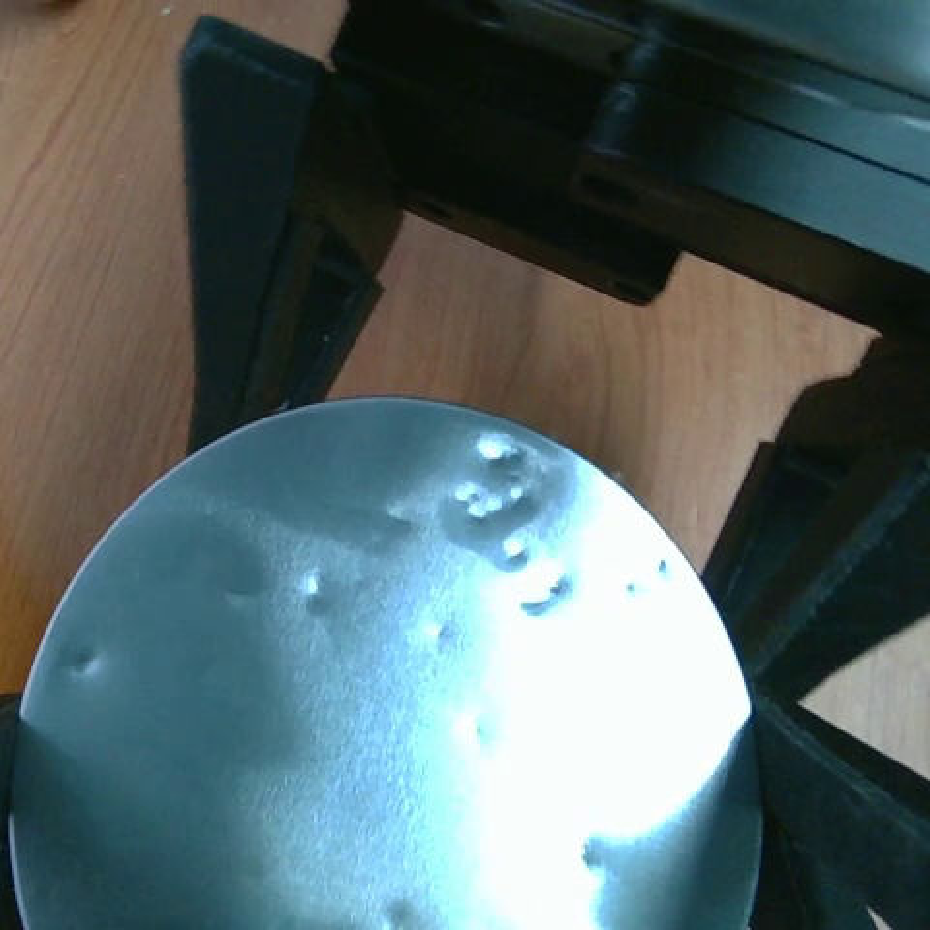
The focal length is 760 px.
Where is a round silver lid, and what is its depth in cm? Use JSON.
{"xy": [384, 673], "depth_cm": 8.5}
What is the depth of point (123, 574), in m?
0.091
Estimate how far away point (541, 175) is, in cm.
10.7
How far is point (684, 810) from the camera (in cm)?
8.1
